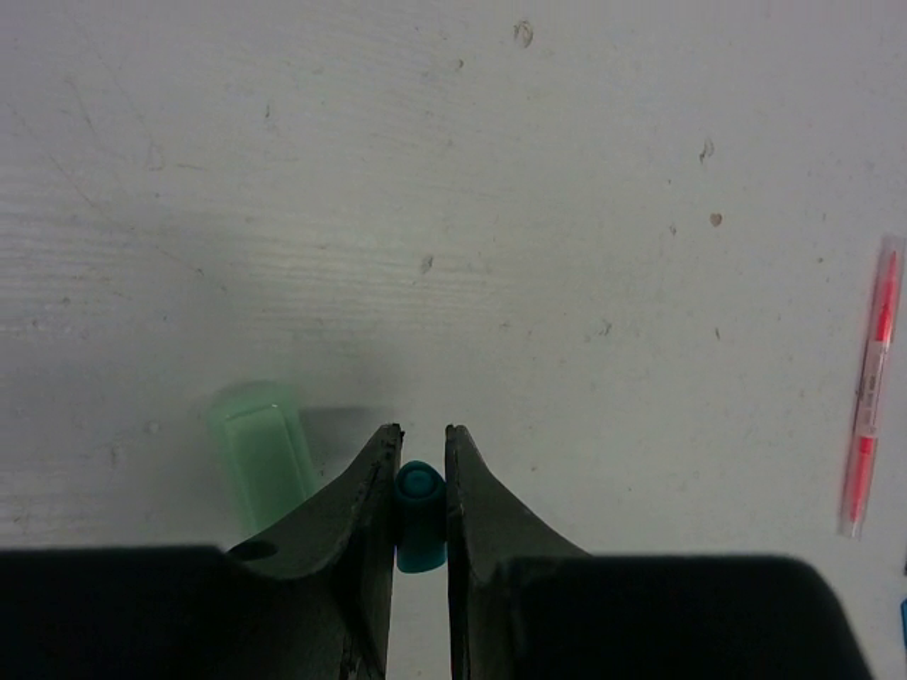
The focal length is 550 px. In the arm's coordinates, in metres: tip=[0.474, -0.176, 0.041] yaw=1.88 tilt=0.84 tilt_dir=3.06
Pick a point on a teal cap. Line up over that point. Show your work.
Teal cap: at (418, 500)
Where the gripper would land: (398, 414)
Error right in the picture ~ -0.011 m (as if seen from straight overhead; perspective puts the point's pixel right of the landing spot)
Error up in the picture ~ -0.010 m
Picture right, in the arm's axes = (cos(yaw), sin(yaw)) = (cos(1.88), sin(1.88)) = (-0.304, 0.953)
Picture up, in the arm's axes = (-sin(yaw), cos(yaw)) = (-0.953, -0.304)
Move = error right * picture right + error up * picture up = -0.011 * (-0.304, 0.953) + (-0.010) * (-0.953, -0.304) = (0.013, -0.007) m
Target = tip + move = (0.474, -0.176) + (0.013, -0.007) = (0.487, -0.183) m
Length of the move = sqrt(0.013**2 + (-0.007)**2) = 0.015 m
Lined up before the move (within 0.02 m)? 0.015 < 0.02, so yes
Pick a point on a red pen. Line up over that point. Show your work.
Red pen: at (869, 383)
Where the gripper would land: (398, 414)
Error right in the picture ~ 0.246 m
Error up in the picture ~ -0.004 m
Picture right, in the arm's axes = (cos(yaw), sin(yaw)) = (cos(1.88), sin(1.88)) = (-0.304, 0.953)
Picture up, in the arm's axes = (-sin(yaw), cos(yaw)) = (-0.953, -0.304)
Move = error right * picture right + error up * picture up = 0.246 * (-0.304, 0.953) + (-0.004) * (-0.953, -0.304) = (-0.071, 0.236) m
Target = tip + move = (0.474, -0.176) + (-0.071, 0.236) = (0.403, 0.060) m
Length of the move = sqrt((-0.071)**2 + 0.236**2) = 0.246 m
Lined up before the move (within 0.02 m)? 0.246 >= 0.02, so no
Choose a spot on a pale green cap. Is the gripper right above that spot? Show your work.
Pale green cap: at (262, 458)
Where the gripper would land: (398, 414)
Error right in the picture ~ -0.041 m
Error up in the picture ~ -0.007 m
Picture right, in the arm's axes = (cos(yaw), sin(yaw)) = (cos(1.88), sin(1.88)) = (-0.304, 0.953)
Picture up, in the arm's axes = (-sin(yaw), cos(yaw)) = (-0.953, -0.304)
Move = error right * picture right + error up * picture up = -0.041 * (-0.304, 0.953) + (-0.007) * (-0.953, -0.304) = (0.019, -0.037) m
Target = tip + move = (0.474, -0.176) + (0.019, -0.037) = (0.493, -0.213) m
Length of the move = sqrt(0.019**2 + (-0.037)**2) = 0.042 m
Lined up (within 0.02 m)? 0.042 >= 0.02, so no
